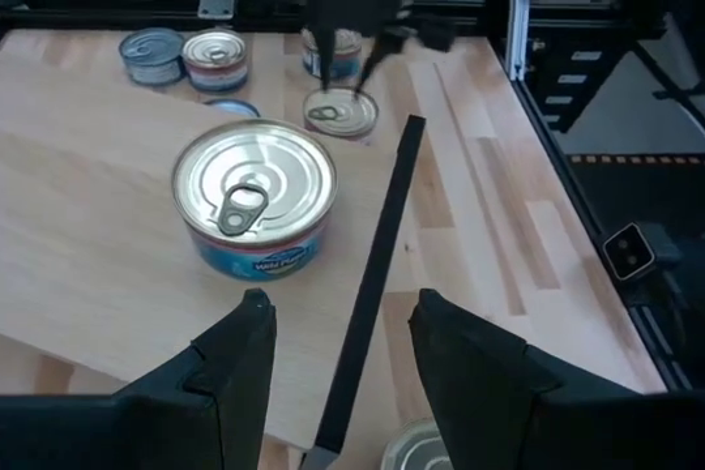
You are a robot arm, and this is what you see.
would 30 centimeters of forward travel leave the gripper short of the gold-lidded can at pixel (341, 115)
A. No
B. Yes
B
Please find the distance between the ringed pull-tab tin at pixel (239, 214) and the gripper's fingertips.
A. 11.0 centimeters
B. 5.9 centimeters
A
